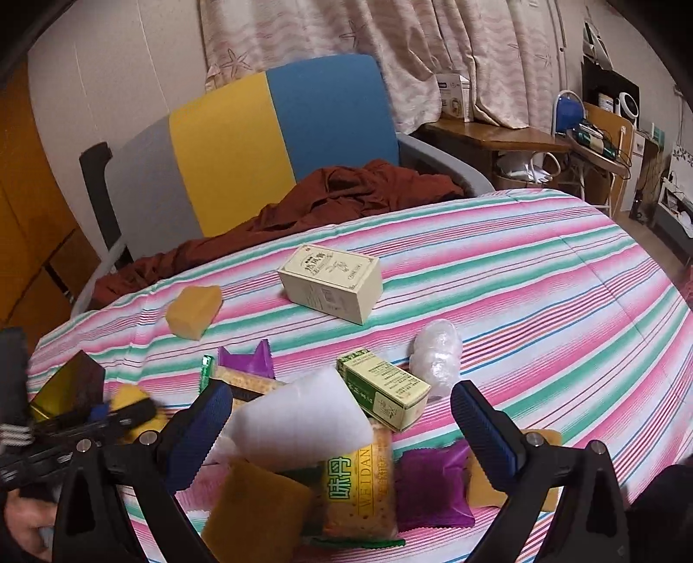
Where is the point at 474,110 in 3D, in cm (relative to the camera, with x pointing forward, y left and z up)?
(77.5, -55.1, 78.9)

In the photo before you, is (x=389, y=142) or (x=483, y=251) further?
(x=389, y=142)

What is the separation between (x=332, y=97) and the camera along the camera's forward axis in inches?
27.06

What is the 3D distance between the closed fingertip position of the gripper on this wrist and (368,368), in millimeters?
70

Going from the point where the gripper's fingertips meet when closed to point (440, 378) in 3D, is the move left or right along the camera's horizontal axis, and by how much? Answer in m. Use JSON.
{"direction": "right", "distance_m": 0.070}

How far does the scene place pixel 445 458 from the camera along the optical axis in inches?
5.40

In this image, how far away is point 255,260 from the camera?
38.9 cm

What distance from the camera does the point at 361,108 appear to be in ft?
2.36

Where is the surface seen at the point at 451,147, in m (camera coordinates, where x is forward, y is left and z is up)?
(0.791, -0.402, 0.563)

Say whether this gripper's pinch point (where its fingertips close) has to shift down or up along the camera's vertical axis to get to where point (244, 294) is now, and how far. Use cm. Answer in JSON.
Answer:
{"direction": "up", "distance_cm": 4.7}

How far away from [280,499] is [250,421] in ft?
0.19

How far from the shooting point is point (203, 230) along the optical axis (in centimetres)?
85.9

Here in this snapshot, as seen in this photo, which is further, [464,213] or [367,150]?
[367,150]

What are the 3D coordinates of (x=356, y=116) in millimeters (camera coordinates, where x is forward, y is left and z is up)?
(731, -53, 620)

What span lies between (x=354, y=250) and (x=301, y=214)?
20.0 cm

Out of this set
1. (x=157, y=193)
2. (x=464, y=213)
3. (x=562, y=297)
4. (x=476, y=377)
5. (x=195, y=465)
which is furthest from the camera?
(x=157, y=193)

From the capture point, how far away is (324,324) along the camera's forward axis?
11.11 inches

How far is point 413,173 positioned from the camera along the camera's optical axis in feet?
1.82

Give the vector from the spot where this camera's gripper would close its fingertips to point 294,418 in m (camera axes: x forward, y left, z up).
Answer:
(0.022, 0.030, -0.035)

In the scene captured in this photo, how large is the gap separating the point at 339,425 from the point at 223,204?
888 millimetres

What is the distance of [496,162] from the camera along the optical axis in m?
0.76

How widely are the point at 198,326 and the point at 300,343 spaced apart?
0.437ft

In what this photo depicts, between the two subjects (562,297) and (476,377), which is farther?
(562,297)

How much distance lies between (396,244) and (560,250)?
0.25 meters

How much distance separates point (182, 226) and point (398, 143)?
83.9cm

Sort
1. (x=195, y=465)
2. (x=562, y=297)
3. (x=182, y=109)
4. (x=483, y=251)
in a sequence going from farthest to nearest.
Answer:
(x=182, y=109) > (x=483, y=251) > (x=562, y=297) > (x=195, y=465)

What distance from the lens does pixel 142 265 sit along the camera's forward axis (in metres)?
0.50
